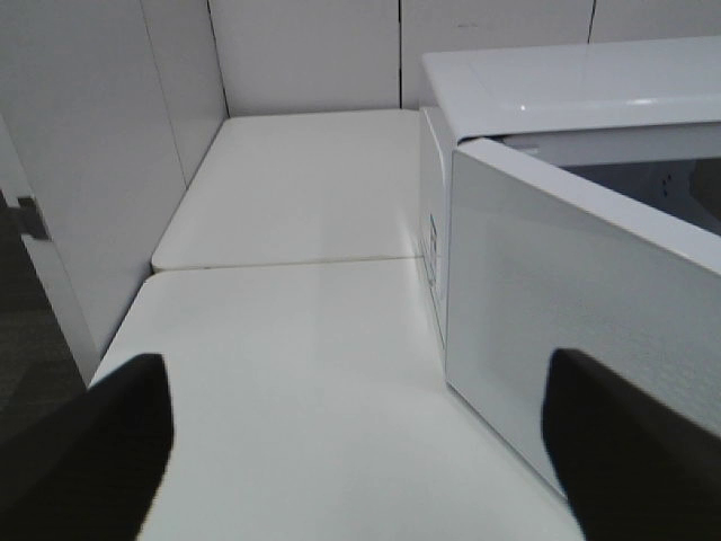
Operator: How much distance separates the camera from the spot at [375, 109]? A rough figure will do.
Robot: ~124 centimeters
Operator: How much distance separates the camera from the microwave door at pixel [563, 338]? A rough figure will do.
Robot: ~38 centimeters
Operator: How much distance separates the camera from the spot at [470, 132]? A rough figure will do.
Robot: ~44 centimeters
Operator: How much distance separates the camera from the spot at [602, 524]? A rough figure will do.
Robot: ~9 centimeters
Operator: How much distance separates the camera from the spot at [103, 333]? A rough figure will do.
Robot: ~62 centimeters
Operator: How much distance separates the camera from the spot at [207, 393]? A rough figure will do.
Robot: ~56 centimeters
